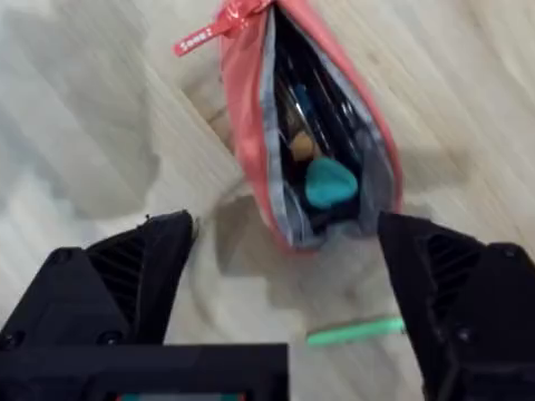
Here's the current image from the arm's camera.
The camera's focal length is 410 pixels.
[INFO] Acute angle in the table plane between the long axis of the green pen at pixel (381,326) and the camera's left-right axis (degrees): 13
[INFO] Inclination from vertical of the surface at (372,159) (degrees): 6
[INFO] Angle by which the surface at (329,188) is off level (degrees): 14
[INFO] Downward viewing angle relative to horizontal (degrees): 82
